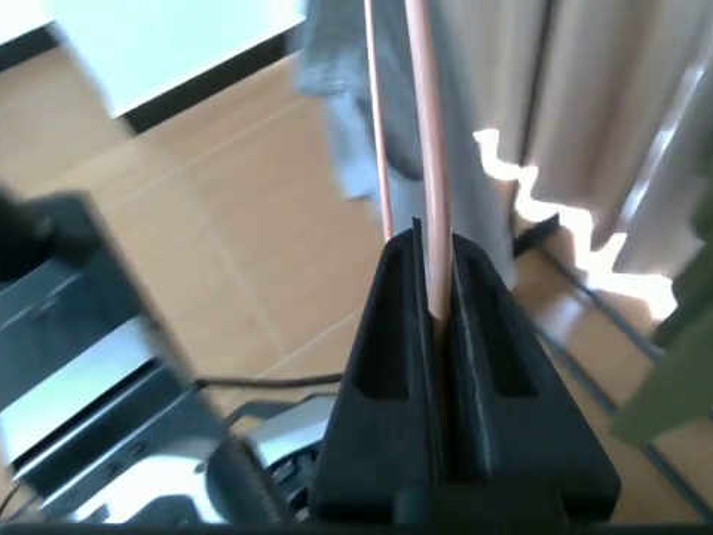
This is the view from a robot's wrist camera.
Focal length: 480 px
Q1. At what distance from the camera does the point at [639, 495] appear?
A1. 0.880 m

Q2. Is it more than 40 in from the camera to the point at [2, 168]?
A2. Yes

